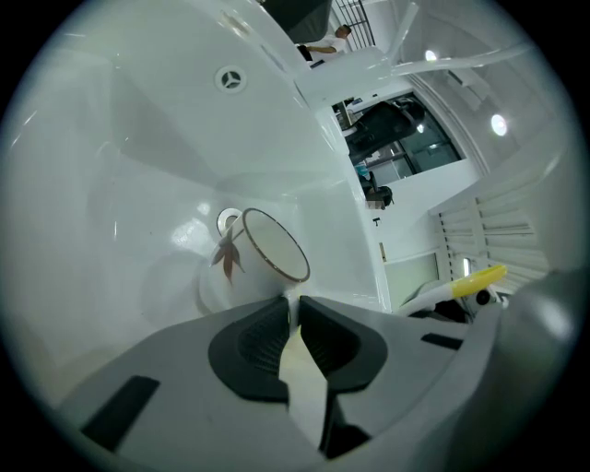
Who's farther from the camera here, pixel (420,240) or pixel (273,175)? pixel (420,240)
How much farther into the scene does pixel (357,234) lie than pixel (198,154)? [millimeters] Roughly is fine. Don't use digits. one hundred fifty millimetres
Judging from the image, how far is pixel (420,240) from pixel (198,154)? [millimeters] Roughly is fine. Don't use digits. four thousand nine hundred ninety-five millimetres
Tell me how far into the scene pixel (352,154) sits, measured from the camera. [millimeters] Roughly is fine. Don't use digits. eight hundred eighty millimetres
Is pixel (249,111) further away from the camera than pixel (359,198)? no
So how far is pixel (249,111) from pixel (352,154)? [millimeters] Roughly is fine. Don't use digits. one thousand four millimetres
